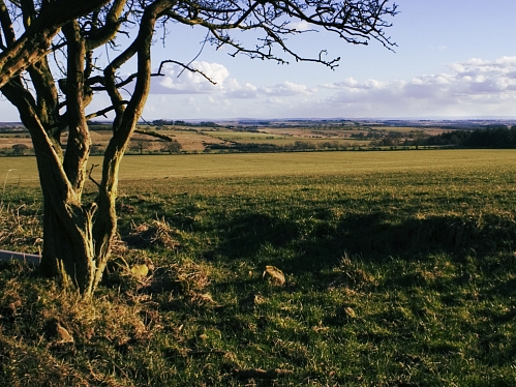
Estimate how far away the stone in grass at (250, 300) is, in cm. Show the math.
Edges: (239, 304), (264, 297)
True span ~ 36.6 cm
Apparent span = sqrt((264 - 239)**2 + (304 - 297)**2) = 26 px
Focal length ~ 600 px
Distance from the camera = focal length * true span / apparent span = 600 * 36.6 / 26 = 844.6 cm
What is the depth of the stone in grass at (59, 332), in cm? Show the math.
Edges: (49, 320), (72, 343)
True span ~ 34.7 cm
Apparent span = sqrt((72 - 49)**2 + (343 - 320)**2) = 33 px
Distance from the camera = focal length * true span / apparent span = 600 * 34.7 / 33 = 630.9 cm
